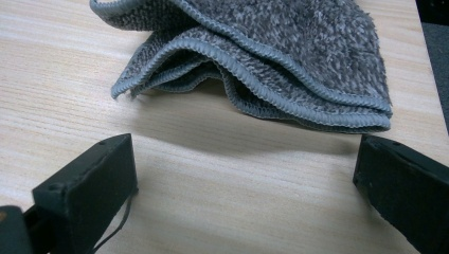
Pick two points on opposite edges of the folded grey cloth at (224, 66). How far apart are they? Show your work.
Actual size ≈ 11.5 cm
Endpoints: (126, 66), (383, 66)
Size in pixels = 383 - 126 = 257 px
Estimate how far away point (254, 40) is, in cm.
8.7
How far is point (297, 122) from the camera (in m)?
0.109
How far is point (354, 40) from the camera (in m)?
0.106
